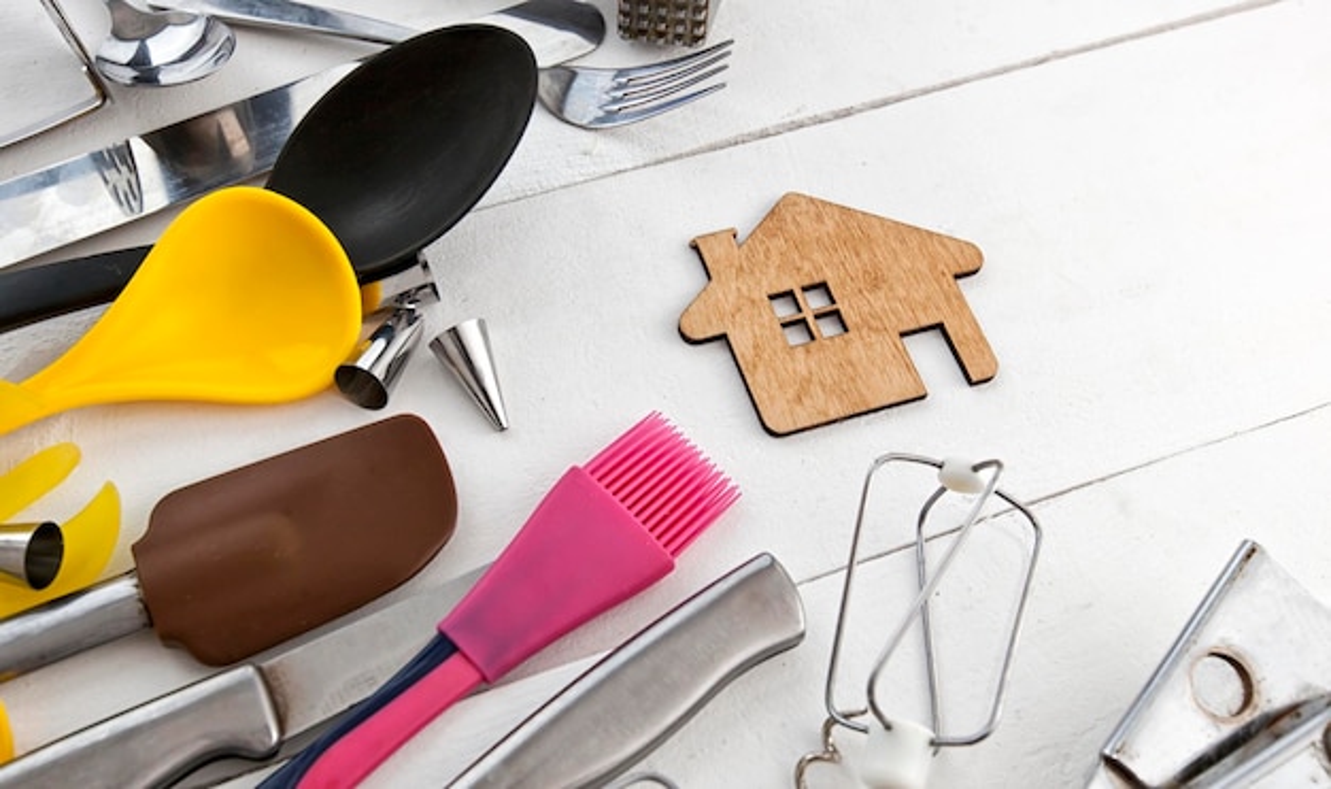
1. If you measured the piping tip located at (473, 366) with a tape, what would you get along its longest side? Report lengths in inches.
Estimated 1.3 inches.
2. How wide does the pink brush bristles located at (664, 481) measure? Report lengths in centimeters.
My estimate is 3.4 centimeters.
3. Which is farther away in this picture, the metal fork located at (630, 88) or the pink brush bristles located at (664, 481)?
The farther one is the metal fork.
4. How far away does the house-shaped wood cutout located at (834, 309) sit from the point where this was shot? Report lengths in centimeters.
That's 57.9 centimeters.
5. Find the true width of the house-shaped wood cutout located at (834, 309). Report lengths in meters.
I'd put it at 0.084 meters.
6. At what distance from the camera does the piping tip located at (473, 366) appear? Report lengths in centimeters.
Roughly 55.8 centimeters from the viewpoint.
